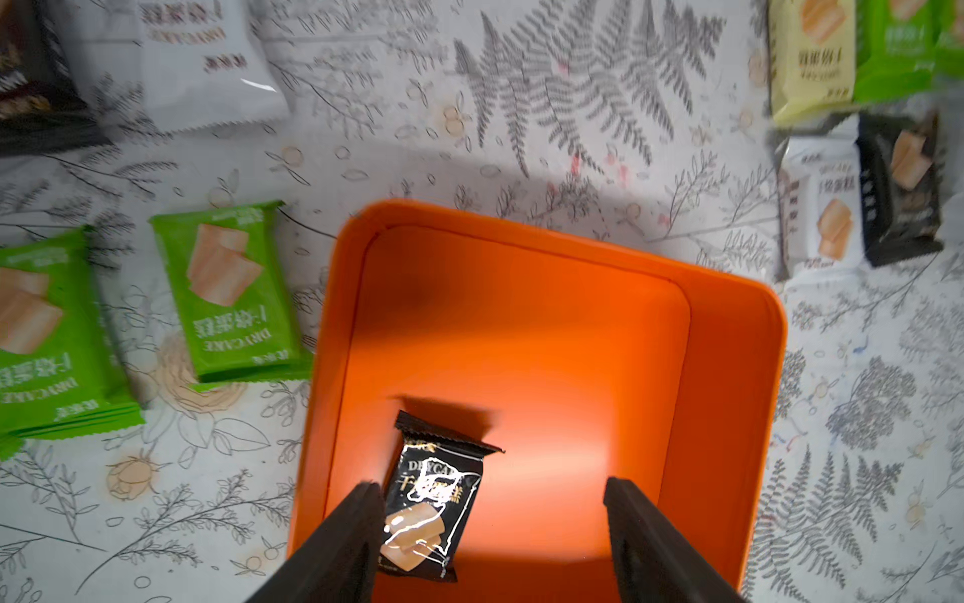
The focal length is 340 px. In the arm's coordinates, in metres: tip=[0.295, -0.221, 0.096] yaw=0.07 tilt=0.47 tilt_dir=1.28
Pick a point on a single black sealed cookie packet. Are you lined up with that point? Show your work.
Single black sealed cookie packet: at (432, 501)
Where the gripper would land: (457, 399)
Gap right in the picture ≈ -0.014 m
Gap up in the picture ≈ -0.039 m
Picture right, in the arm's axes = (cos(yaw), sin(yaw)) = (cos(0.07), sin(0.07)) = (0.998, 0.070)
Picture up, in the arm's axes = (-sin(yaw), cos(yaw)) = (-0.070, 0.998)
Move = gap right × picture right + gap up × picture up = -0.014 × (0.998, 0.070) + (-0.039) × (-0.070, 0.998) = (-0.011, -0.040) m
Goal = tip + move = (0.295, -0.221) + (-0.011, -0.040) = (0.284, -0.261) m
Distance to move = √((-0.011)² + (-0.040)²) = 0.041 m
Lined up (within 0.02 m)? 0.041 ≥ 0.02, so no
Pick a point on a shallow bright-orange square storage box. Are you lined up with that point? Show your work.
Shallow bright-orange square storage box: at (522, 324)
Where the gripper would land: (457, 399)
Gap right in the picture ≈ 0.035 m
Gap up in the picture ≈ 0.037 m
Picture right, in the arm's axes = (cos(yaw), sin(yaw)) = (cos(0.07), sin(0.07)) = (0.998, 0.070)
Picture up, in the arm's axes = (-sin(yaw), cos(yaw)) = (-0.070, 0.998)
Move = gap right × picture right + gap up × picture up = 0.035 × (0.998, 0.070) + 0.037 × (-0.070, 0.998) = (0.032, 0.039) m
Goal = tip + move = (0.295, -0.221) + (0.032, 0.039) = (0.327, -0.182) m
Distance to move = √(0.032² + 0.039²) = 0.050 m
Lined up (within 0.02 m)? 0.050 ≥ 0.02, so no
